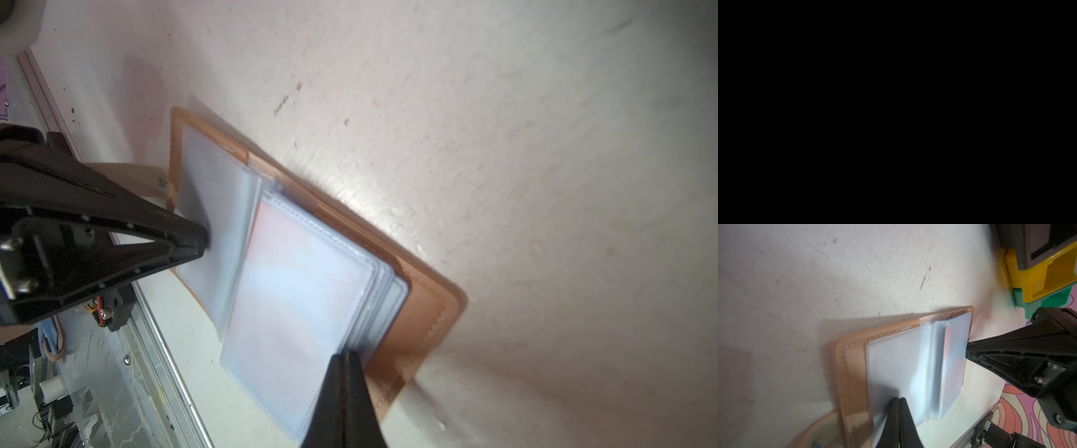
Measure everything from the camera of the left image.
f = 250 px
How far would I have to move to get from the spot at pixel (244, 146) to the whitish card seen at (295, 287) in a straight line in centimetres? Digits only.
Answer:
6.5
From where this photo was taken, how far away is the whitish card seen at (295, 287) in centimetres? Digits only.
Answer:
9.8
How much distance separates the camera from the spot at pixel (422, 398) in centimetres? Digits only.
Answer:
9.0
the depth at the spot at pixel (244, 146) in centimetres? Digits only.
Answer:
11.6
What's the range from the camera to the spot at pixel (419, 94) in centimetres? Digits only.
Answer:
7.3
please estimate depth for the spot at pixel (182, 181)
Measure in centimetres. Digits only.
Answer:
14.2
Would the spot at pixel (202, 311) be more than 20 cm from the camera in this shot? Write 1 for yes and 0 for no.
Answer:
0
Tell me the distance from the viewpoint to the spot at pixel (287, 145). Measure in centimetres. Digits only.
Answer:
10.2
